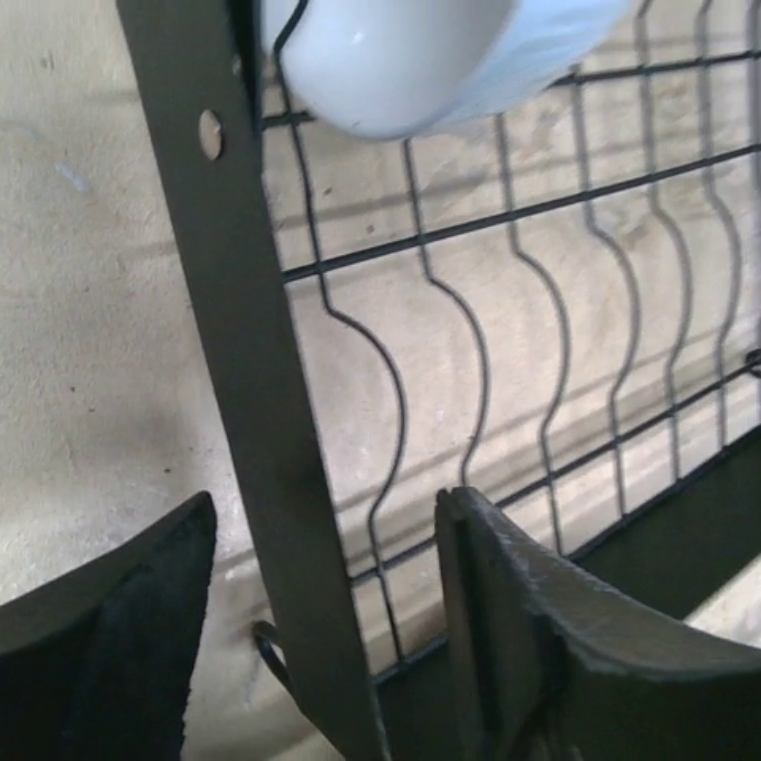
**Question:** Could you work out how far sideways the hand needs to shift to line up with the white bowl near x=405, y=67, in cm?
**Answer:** Right 1.3 cm

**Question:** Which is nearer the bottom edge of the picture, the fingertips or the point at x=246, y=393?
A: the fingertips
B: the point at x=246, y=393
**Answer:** A

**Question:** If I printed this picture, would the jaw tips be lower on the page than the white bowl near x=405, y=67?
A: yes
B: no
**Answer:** A

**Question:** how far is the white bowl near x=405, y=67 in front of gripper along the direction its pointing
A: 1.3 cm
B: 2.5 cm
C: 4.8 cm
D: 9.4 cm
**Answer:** C

